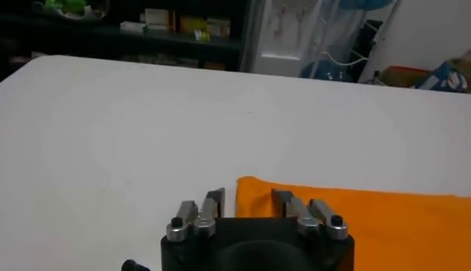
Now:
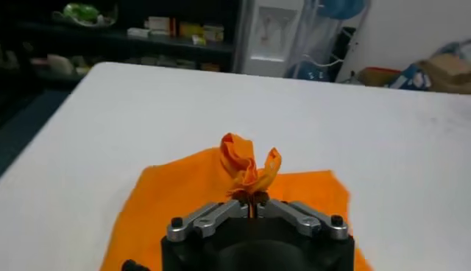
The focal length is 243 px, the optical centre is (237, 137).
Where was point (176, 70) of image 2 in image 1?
[161, 68]
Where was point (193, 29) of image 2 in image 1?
[195, 22]
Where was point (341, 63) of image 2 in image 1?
[366, 62]
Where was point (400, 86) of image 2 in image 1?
[431, 88]
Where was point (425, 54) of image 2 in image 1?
[457, 51]
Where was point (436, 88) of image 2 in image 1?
out of view
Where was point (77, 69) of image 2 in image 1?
hidden
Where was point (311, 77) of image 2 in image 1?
[330, 78]
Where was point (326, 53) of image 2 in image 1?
[346, 50]
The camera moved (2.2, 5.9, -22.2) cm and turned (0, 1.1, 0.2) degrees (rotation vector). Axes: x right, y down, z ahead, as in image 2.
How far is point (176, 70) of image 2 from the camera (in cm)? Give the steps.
Same point in image 1: (161, 68)
Lens distortion: small
Without the rotation = (161, 68) rotated by (0, -1.1, -0.2) degrees = (156, 68)
Parallax in x = 156 - 176 = -20 px
Pixels from centre = 156 - 237 = -81 px
Depth = (focal length · move right - pixels from centre · move ahead) / parallax = (243 · 2.2 - (-81) · (-22.2)) / (-20) = (534.6 - 1798.2) / (-20) = -1263.6 / (-20) = 63.2 cm
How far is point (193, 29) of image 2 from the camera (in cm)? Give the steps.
Same point in image 1: (195, 22)
Lens distortion: small
Without the rotation = (195, 22) rotated by (0, -1.1, -0.2) degrees = (190, 22)
Parallax in y = 22 - 29 = -7 px, too small to triangulate
Depth by eye ≈ 171.5 cm
